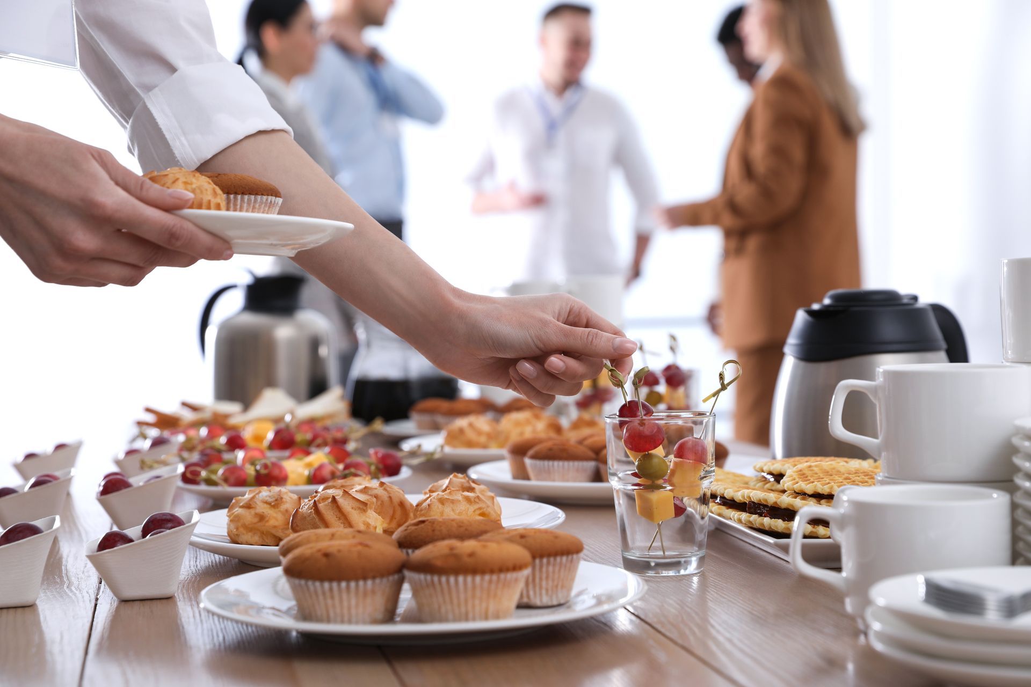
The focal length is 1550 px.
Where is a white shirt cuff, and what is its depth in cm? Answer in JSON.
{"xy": [199, 115], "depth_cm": 119.6}
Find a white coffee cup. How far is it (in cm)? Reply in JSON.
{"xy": [906, 534], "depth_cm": 80.0}
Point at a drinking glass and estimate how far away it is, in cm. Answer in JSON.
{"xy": [663, 489], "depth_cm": 96.7}
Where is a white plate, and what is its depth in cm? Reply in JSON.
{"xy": [281, 609], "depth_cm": 86.3}
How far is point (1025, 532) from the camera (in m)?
0.855
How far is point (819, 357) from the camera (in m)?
1.308
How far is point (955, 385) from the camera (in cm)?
88.1
